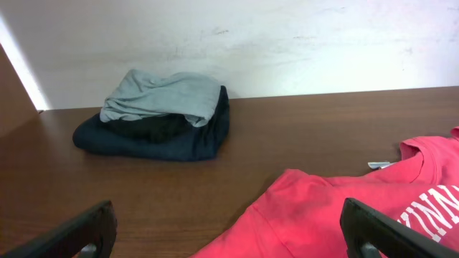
In the wrist camera view, aligning the jaws with the T-shirt seen at (287,226) takes a move of 67 millimeters right and 143 millimeters down.
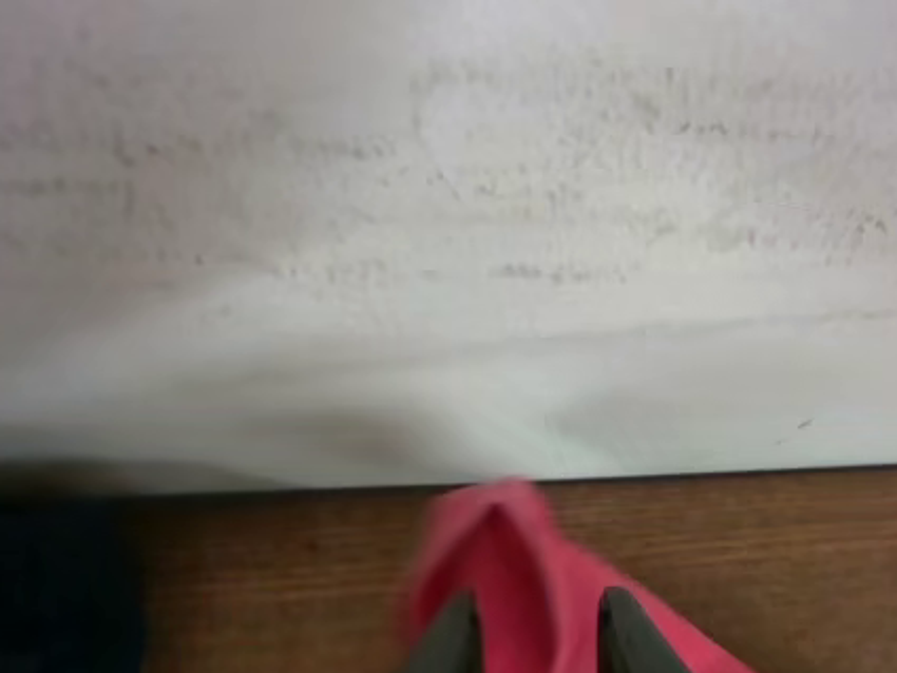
In the wrist camera view, aligning the jaws with the dark blue garment seen at (7,629) takes a move of 119 millimeters left and 43 millimeters down.
